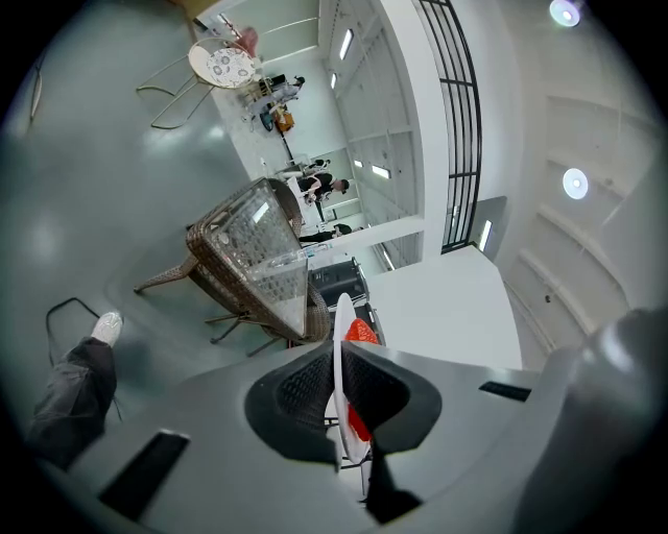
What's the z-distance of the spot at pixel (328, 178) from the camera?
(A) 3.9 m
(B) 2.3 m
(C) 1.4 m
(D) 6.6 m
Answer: B
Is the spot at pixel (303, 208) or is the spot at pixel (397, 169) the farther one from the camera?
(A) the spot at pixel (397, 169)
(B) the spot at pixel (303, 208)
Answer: A
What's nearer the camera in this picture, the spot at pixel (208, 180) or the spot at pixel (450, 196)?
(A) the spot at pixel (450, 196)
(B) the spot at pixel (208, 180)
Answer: B
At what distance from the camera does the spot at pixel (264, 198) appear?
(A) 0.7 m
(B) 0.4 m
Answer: A
